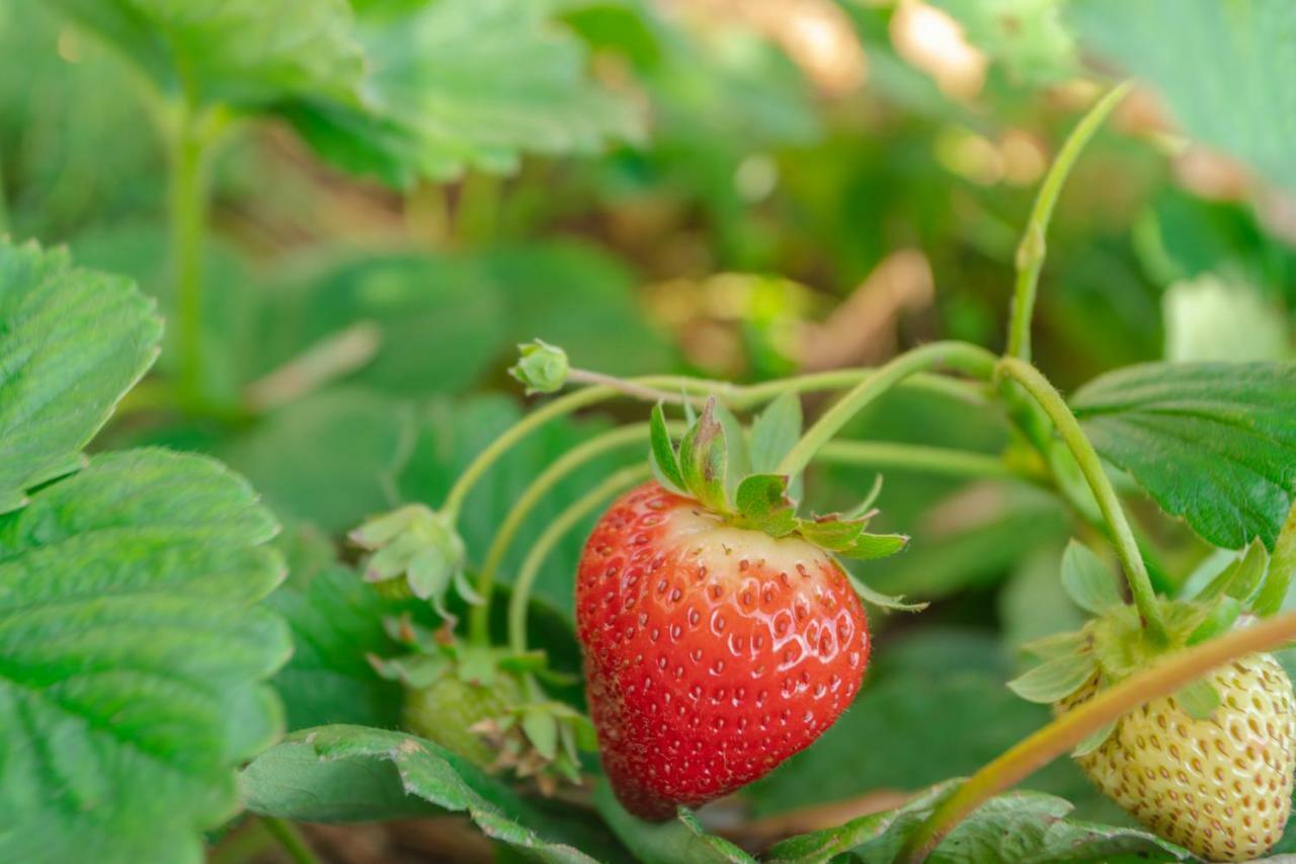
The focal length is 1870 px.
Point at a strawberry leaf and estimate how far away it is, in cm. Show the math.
Pixel: (403, 790)
Opposite edges: (255, 759), (621, 850)
Size in the image = √((621 - 255)² + (850 - 759)²) = 377 px
True size ≈ 4.2 cm
Depth = focal length · true size / size in the image = 1870 · 4.2 / 377 = 20.8 cm
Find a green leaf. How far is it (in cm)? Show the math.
Pixel: (979, 833)
Opposite edges: (773, 849), (1181, 849)
Size in the image = 1181 - 773 = 408 px
True size ≈ 4.5 cm
Depth = focal length · true size / size in the image = 1870 · 4.5 / 408 = 20.6 cm
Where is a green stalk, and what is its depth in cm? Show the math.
Pixel: (190, 236)
Opposite edges: (188, 96), (188, 402)
Size in the image = 402 - 96 = 306 px
True size ≈ 5.2 cm
Depth = focal length · true size / size in the image = 1870 · 5.2 / 306 = 31.8 cm
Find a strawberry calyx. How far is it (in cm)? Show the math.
Pixel: (1130, 638)
Opposite edges: (1008, 683), (1286, 578)
Size in the image = √((1286 - 1008)² + (683 - 578)²) = 297 px
True size ≈ 3.3 cm
Depth = focal length · true size / size in the image = 1870 · 3.3 / 297 = 20.8 cm
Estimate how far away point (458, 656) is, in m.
0.231
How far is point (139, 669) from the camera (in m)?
0.192
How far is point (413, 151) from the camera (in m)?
0.311
